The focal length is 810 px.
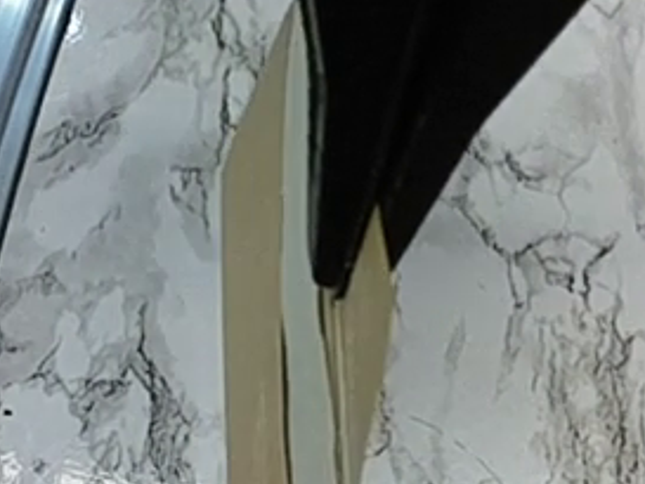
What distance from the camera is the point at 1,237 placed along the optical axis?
325mm

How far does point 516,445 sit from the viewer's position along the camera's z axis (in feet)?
0.975

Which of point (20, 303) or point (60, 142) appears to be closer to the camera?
point (20, 303)

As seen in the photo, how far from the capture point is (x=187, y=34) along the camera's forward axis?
357 mm

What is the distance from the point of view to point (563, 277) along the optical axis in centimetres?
32.0

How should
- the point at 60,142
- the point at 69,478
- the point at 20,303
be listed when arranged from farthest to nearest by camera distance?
1. the point at 60,142
2. the point at 20,303
3. the point at 69,478

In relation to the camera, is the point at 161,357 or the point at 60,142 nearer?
the point at 161,357

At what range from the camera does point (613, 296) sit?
1.041 feet

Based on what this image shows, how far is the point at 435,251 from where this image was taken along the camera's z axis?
1.062ft

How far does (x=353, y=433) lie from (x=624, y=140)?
263mm

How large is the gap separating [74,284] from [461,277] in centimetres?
15.4

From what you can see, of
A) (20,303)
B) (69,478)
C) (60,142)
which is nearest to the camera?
(69,478)

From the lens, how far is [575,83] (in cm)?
35.1

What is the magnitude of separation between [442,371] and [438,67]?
0.225 m

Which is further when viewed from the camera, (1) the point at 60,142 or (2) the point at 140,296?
(1) the point at 60,142

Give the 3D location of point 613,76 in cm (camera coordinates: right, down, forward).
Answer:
(13.4, -7.5, 35.3)

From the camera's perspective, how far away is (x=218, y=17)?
361mm

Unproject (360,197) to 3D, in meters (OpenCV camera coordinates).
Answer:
(0.005, -0.006, 0.106)

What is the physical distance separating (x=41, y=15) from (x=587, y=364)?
0.952ft

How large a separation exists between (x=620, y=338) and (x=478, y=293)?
6.1 centimetres

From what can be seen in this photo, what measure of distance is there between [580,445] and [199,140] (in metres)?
0.198

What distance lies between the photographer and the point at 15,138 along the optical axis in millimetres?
340

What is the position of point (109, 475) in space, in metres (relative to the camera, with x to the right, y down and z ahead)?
(-0.079, 0.088, 0.292)
